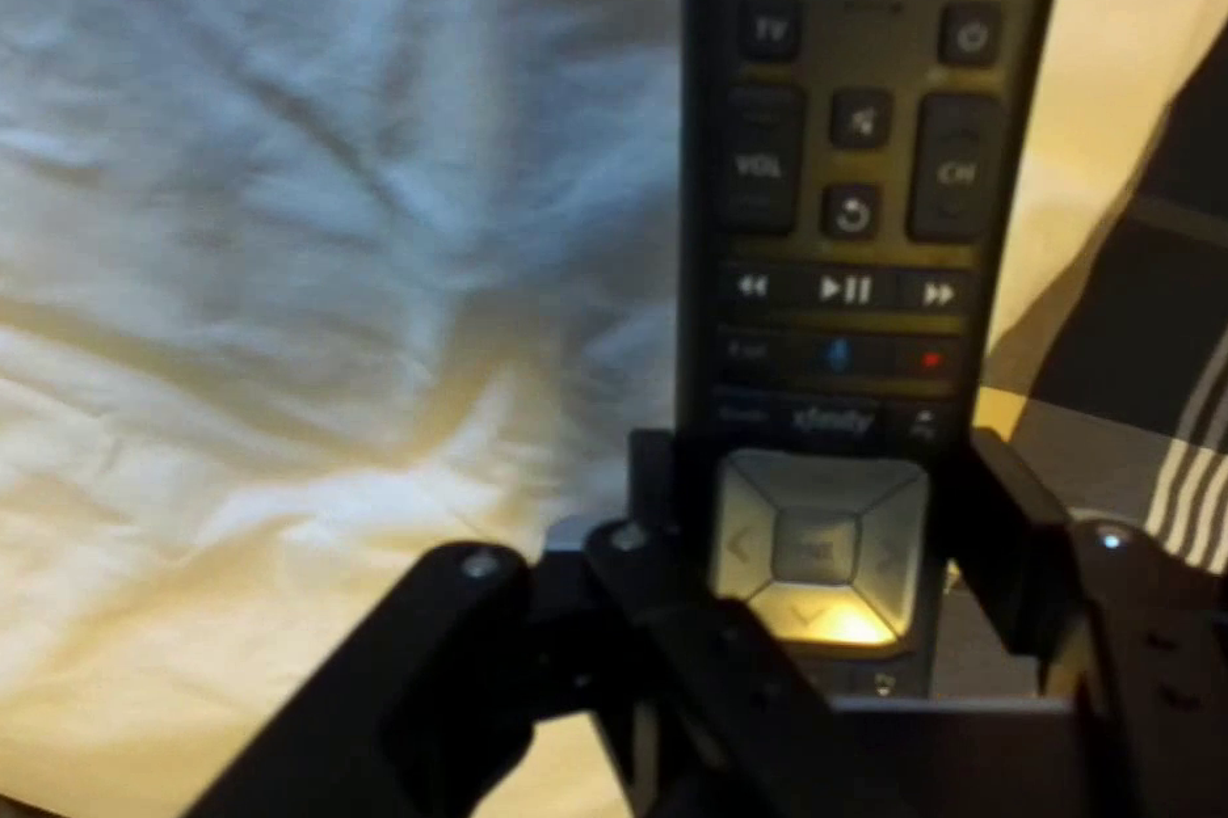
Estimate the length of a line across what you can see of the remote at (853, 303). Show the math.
Real span ≈ 4.5 cm
Opposite edges: (681, 301), (991, 306)
Span in the image = √((991 - 681)² + (306 - 301)²) = 310 px
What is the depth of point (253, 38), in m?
0.231
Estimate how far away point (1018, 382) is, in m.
0.348
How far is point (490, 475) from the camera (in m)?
0.277
